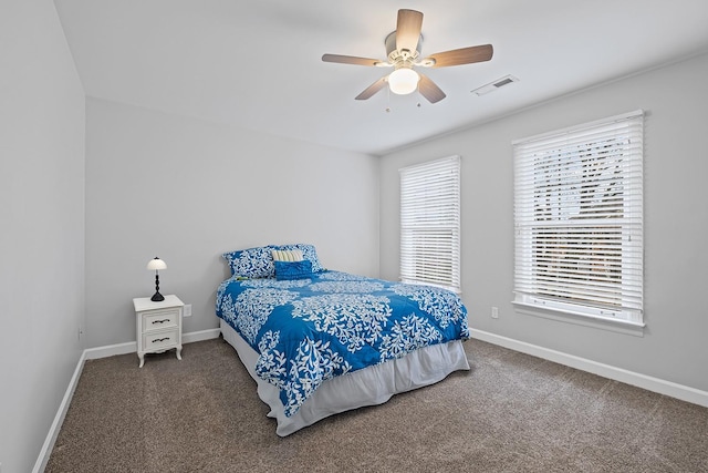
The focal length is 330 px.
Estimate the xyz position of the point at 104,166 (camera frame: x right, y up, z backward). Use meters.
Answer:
(-2.51, 0.70, -3.33)

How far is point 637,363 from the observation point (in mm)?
2742

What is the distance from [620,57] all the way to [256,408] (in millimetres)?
3740

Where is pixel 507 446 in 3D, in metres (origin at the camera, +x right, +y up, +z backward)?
(0.90, -1.24, -1.95)

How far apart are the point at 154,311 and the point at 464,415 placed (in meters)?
2.81

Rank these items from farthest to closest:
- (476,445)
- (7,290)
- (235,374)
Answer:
(235,374)
(476,445)
(7,290)

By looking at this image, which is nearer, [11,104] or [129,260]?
[11,104]

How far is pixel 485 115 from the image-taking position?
3.70m

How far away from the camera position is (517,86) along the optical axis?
9.83ft

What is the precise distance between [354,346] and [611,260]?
2.39 m

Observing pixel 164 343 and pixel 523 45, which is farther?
pixel 164 343

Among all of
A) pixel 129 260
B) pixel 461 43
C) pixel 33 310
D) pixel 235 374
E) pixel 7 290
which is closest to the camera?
pixel 7 290

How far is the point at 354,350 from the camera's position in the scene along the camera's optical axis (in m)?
2.30

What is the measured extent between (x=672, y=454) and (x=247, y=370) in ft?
9.75

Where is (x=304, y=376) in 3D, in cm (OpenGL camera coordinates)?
(-30, -84, -201)

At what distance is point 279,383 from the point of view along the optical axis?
205 centimetres

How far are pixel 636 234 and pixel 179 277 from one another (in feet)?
14.6

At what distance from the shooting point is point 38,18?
1.70 meters

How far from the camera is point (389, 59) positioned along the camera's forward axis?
2221 mm

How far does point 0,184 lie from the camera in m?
1.24

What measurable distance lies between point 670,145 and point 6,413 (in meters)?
4.26

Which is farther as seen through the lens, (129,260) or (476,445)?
(129,260)

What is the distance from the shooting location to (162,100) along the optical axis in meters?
3.33
